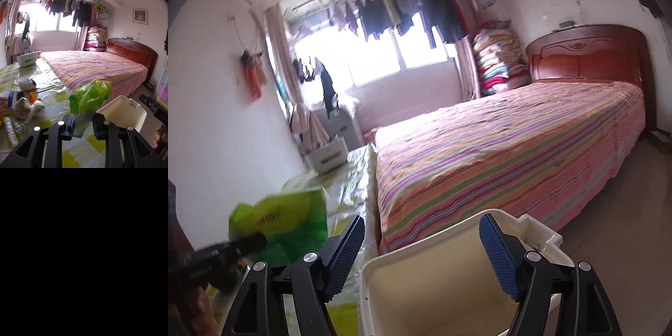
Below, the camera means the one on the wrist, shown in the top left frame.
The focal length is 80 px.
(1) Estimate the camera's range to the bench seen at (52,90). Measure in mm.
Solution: 341mm
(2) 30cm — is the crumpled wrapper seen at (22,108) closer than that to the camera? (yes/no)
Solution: Yes
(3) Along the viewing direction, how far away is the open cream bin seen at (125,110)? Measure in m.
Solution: 0.350m
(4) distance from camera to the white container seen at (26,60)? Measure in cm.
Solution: 55.3cm
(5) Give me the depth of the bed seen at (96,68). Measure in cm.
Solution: 64.8cm
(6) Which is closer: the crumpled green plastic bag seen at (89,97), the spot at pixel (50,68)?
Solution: The crumpled green plastic bag seen at (89,97)
